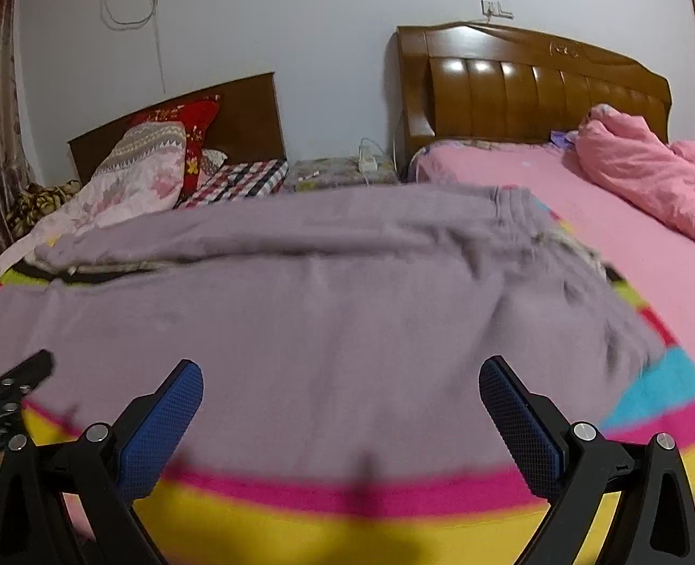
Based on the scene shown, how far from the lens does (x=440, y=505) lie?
0.14m

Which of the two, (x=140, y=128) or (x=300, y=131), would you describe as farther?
(x=300, y=131)

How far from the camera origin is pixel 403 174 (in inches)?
57.21

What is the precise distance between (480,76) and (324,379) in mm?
1477

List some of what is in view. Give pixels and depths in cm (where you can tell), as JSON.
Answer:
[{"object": "pink bed", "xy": [636, 247]}, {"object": "crumpled pink duvet", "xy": [673, 187]}, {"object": "striped blanket", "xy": [341, 521], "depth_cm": 14.3}, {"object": "bedside stand", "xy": [341, 169], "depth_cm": 137.9}]

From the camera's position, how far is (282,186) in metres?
1.29

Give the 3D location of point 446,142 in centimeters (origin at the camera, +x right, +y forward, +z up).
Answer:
(41.5, 126.7, 58.4)

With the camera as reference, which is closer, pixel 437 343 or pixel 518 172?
pixel 437 343

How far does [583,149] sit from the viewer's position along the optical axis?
0.87 meters

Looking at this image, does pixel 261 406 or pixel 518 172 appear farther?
pixel 518 172

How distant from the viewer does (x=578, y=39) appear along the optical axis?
105.7 cm

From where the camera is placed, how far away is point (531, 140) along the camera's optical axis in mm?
1275

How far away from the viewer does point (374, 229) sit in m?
0.37

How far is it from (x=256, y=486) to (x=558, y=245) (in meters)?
0.35

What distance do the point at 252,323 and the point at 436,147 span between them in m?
1.17

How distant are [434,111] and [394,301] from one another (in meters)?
1.28

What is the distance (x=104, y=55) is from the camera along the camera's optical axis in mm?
1183

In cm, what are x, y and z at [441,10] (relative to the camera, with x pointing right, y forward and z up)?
(44.6, 111.9, 125.8)
